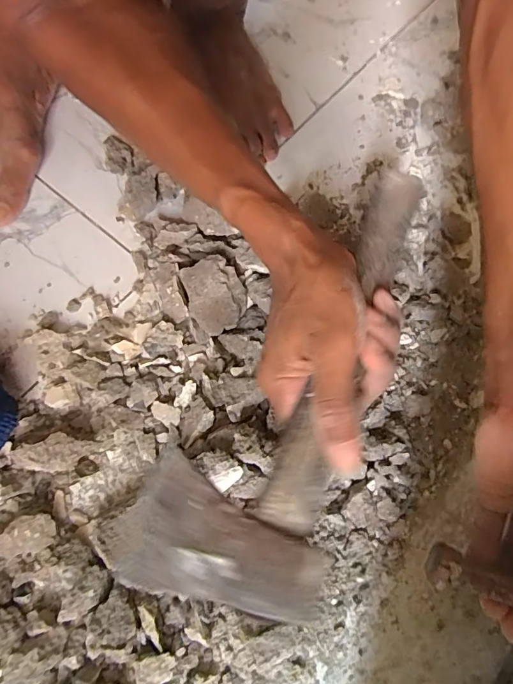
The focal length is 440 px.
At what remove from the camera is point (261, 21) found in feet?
1.619

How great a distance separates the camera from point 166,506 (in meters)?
0.229

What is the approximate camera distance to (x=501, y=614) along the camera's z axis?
237 millimetres

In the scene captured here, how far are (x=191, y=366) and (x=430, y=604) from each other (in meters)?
0.254

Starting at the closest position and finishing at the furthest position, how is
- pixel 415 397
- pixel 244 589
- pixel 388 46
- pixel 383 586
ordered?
pixel 244 589 → pixel 383 586 → pixel 415 397 → pixel 388 46

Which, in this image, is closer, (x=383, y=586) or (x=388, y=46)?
(x=383, y=586)

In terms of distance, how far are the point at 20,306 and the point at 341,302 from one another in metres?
0.291

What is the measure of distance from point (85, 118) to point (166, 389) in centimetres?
29.7

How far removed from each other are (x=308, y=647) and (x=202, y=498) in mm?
166

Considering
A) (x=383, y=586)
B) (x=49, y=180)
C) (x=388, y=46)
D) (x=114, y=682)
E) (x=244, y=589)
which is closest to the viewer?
(x=244, y=589)

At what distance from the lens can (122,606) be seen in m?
0.292

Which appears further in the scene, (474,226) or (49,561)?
(474,226)

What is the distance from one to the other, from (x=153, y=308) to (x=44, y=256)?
0.114 metres

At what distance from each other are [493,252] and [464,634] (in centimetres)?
27.3

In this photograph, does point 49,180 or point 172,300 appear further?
point 49,180

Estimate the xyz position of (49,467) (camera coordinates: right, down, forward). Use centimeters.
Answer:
(-15.2, 9.2, 32.0)

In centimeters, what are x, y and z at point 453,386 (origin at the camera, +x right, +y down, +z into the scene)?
(16.5, 3.8, 36.3)

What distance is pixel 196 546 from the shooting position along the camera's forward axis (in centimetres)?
21.9

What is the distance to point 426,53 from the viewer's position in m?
0.493

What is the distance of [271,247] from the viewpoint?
10.12 inches

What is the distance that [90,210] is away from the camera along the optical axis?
410mm

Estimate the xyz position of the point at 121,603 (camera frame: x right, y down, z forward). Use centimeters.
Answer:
(-9.1, 17.6, 29.3)

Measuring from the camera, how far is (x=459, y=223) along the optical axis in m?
0.417
